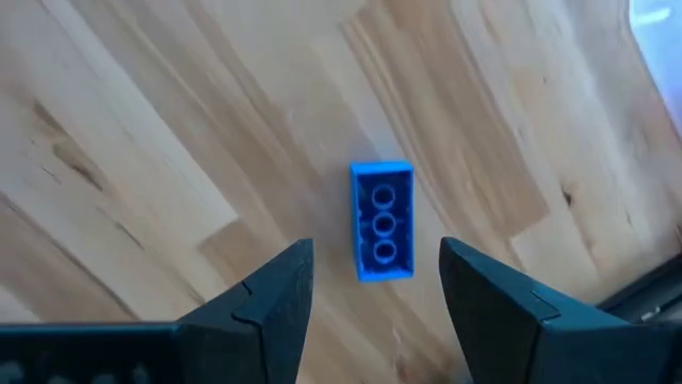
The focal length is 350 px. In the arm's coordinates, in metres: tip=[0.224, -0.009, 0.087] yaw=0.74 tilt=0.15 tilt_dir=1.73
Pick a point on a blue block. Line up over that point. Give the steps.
Blue block: at (382, 192)
Where the gripper would land: (355, 192)
Offset right in the picture ≈ 0.015 m
Offset up in the picture ≈ 0.000 m
Picture right, in the arm's axes = (cos(yaw), sin(yaw)) = (cos(0.74), sin(0.74)) = (0.738, 0.674)
Picture up, in the arm's axes = (-sin(yaw), cos(yaw)) = (-0.674, 0.738)
Move = offset right * picture right + offset up * picture up = 0.015 * (0.738, 0.674) + 0.000 * (-0.674, 0.738) = (0.011, 0.010) m
Target = tip + move = (0.224, -0.009) + (0.011, 0.010) = (0.235, 0.001) m
Distance to move = sqrt(0.011^2 + 0.010^2) = 0.015 m
Lined up before the move (within 0.02 m)? 0.015 < 0.02, so yes
